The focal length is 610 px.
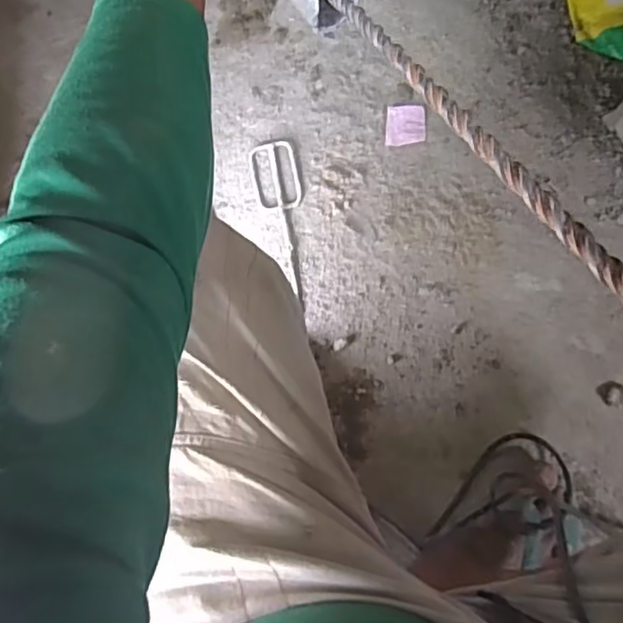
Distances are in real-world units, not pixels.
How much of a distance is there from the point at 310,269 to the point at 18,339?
599 millimetres

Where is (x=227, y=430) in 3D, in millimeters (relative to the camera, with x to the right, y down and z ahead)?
(-51, 68, 389)

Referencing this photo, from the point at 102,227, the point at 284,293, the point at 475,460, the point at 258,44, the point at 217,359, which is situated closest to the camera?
the point at 102,227

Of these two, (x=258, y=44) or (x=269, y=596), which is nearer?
(x=269, y=596)

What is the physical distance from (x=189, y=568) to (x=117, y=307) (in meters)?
0.196

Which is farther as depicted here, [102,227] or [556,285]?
[556,285]

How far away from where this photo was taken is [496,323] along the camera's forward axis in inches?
30.58

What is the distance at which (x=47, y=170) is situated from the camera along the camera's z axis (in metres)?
0.288

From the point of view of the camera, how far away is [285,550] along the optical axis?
39.6 centimetres

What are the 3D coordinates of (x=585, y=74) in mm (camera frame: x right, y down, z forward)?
(399, -346, 840)

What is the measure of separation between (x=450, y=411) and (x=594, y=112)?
461mm

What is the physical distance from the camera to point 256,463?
399 mm

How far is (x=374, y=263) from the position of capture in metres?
0.799

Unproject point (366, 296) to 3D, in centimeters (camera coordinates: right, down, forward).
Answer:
(7.1, -2.5, 79.3)

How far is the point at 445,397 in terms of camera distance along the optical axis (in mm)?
766

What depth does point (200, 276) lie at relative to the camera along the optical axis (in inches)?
14.64

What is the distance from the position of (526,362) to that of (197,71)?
0.570 m

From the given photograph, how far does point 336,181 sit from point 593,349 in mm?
382

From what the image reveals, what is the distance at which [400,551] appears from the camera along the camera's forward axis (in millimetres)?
737

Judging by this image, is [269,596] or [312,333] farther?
[312,333]

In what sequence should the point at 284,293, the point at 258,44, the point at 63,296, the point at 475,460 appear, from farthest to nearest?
the point at 258,44, the point at 475,460, the point at 284,293, the point at 63,296

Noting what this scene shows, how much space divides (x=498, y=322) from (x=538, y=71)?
380 mm

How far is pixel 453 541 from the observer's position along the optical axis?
0.677 m
